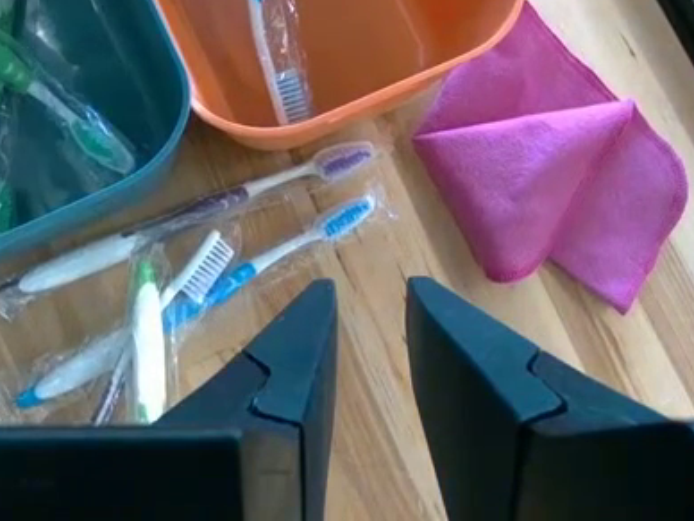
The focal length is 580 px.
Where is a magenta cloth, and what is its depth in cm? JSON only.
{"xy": [557, 174], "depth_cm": 28.7}
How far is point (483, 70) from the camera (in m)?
0.30
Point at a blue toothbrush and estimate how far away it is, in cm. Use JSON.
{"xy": [338, 222], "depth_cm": 27.6}
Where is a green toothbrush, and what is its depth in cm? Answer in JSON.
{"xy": [95, 136], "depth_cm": 23.7}
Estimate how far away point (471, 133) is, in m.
0.29
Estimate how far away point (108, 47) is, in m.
0.28
